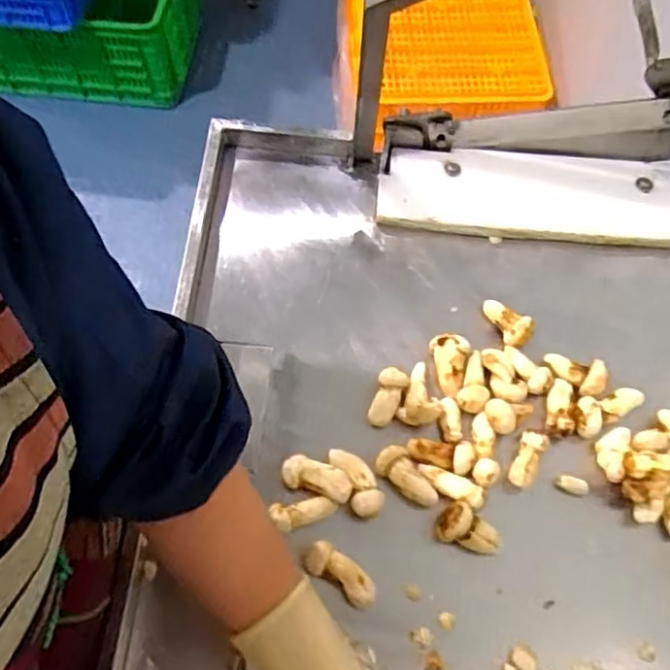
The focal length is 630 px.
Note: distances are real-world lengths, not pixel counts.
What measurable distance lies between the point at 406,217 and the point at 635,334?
24.4 centimetres

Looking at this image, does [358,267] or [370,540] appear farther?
[358,267]

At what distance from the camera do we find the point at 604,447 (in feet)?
1.743

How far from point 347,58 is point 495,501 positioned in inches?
52.50

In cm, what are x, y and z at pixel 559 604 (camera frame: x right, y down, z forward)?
(17.7, 21.2, 49.3)

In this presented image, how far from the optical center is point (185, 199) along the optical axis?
1549 millimetres

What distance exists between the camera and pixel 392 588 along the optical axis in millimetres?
491

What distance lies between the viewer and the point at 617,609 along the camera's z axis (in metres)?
0.495

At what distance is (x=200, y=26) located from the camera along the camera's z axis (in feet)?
5.275

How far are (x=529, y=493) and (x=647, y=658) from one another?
0.144 meters

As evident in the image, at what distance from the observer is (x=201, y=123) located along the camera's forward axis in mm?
1613

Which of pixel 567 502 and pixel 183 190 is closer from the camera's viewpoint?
pixel 567 502

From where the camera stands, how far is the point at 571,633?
48.3 centimetres

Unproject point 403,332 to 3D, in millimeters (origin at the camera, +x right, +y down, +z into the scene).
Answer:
(65, -2, 593)

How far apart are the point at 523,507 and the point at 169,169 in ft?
4.308

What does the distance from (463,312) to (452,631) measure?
0.277m

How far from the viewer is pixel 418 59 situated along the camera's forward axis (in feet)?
4.341

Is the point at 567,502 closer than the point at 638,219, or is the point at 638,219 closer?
the point at 567,502

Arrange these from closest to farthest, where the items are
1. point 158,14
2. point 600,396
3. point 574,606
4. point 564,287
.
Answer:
point 574,606 < point 600,396 < point 564,287 < point 158,14

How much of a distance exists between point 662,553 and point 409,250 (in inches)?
13.55

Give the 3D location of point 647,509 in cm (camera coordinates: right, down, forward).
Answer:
(25.2, 14.1, 50.6)

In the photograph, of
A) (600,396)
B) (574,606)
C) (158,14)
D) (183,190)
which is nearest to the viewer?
(574,606)

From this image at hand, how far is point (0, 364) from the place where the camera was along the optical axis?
209mm
